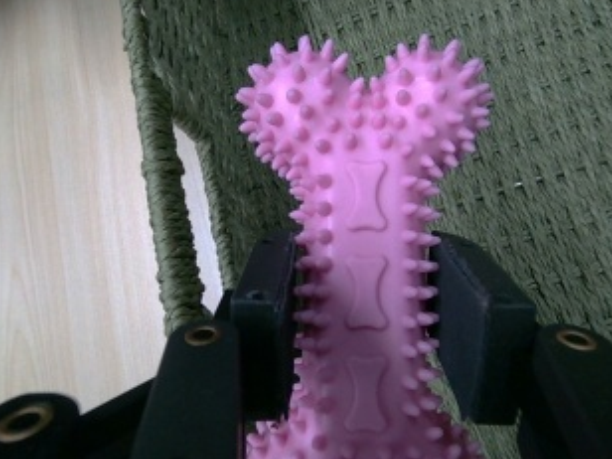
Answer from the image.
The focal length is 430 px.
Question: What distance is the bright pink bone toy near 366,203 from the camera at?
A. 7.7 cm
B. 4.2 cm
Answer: A. 7.7 cm

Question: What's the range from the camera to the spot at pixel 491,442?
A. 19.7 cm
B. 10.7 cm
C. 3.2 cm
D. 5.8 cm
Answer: A. 19.7 cm

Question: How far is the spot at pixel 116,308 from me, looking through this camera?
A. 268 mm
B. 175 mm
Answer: A. 268 mm

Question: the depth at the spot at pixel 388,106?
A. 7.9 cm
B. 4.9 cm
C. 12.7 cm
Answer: A. 7.9 cm

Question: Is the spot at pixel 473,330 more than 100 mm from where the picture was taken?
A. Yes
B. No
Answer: B. No

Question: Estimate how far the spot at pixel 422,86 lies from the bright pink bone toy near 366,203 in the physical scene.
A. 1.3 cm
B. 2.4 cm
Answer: B. 2.4 cm

